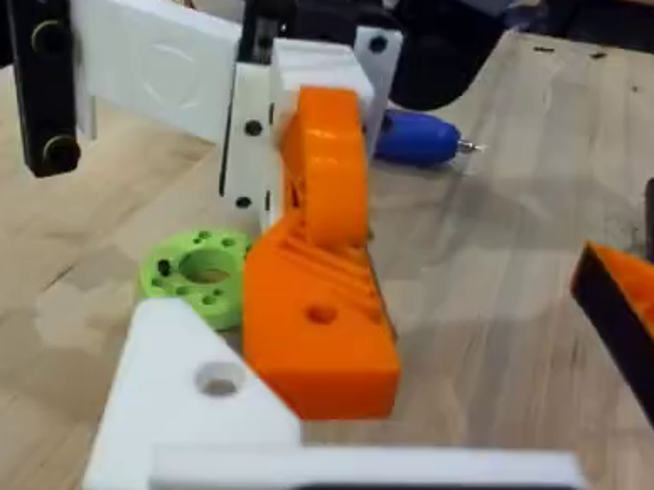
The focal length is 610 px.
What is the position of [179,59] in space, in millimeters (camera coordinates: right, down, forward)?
(-71, -89, 288)

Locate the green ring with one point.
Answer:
(198, 265)

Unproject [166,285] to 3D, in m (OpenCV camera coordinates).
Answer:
(-0.103, 0.026, 0.389)

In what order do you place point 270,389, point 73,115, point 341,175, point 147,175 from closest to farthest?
1. point 270,389
2. point 341,175
3. point 73,115
4. point 147,175

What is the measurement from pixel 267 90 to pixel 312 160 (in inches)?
3.36

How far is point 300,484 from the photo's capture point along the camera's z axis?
0.326 feet

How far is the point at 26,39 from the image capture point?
0.983ft

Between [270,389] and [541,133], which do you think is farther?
[541,133]

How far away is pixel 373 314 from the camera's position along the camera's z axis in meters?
0.165

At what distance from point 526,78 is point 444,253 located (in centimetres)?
39.7

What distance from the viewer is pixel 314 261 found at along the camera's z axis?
181 mm

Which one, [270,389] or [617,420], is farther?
[617,420]

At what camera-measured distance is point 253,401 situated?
0.129m

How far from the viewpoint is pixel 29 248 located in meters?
0.441

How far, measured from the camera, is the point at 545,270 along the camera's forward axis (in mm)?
463

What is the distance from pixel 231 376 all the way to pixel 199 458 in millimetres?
32

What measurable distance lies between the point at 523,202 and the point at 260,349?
1.419 ft

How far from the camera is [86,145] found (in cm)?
56.7
